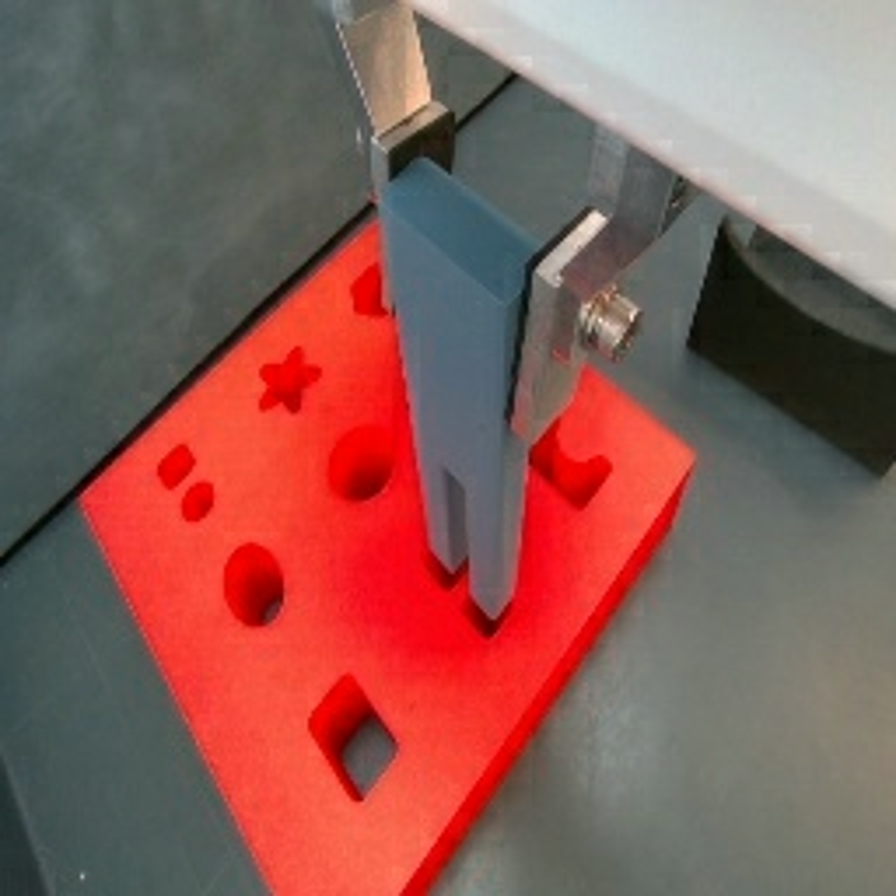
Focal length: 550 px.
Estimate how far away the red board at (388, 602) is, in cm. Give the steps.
Physical span ≈ 23.8 cm
Opposite edges: (144, 439), (543, 705)
Apparent span = √((543 − 144)² + (705 − 439)²) = 480 px
Distance = focal length × physical span / apparent span = 550 × 23.8 / 480 = 27.3 cm
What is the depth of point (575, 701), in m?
0.27
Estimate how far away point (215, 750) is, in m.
0.23
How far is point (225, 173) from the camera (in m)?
0.39
